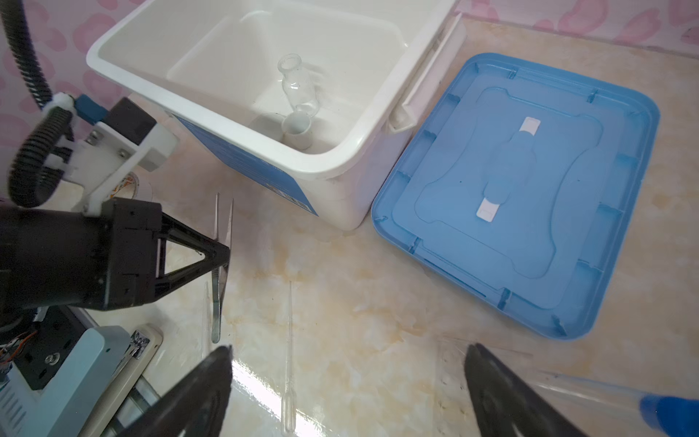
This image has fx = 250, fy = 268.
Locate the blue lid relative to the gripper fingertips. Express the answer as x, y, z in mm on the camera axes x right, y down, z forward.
(195, -73, 205)

